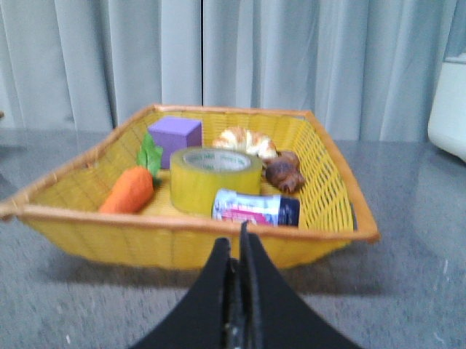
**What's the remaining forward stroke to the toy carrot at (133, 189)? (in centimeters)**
About 26.4 cm.

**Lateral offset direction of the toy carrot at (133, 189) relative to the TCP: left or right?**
Left.

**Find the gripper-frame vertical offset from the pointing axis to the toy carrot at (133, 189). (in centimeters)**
Down: 9.2 cm.

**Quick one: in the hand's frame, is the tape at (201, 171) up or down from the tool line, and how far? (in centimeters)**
Down: 6.9 cm.

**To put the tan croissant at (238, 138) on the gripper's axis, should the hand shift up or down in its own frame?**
Down.

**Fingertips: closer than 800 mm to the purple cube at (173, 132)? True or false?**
True.

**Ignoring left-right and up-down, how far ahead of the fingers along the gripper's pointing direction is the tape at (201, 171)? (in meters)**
About 0.260 m.

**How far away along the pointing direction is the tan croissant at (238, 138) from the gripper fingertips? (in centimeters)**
About 40.3 cm.

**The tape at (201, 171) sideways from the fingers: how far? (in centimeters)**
Left: 3.7 cm.

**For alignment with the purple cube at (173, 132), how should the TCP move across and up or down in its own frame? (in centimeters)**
Left: 8.5 cm; down: 6.0 cm.

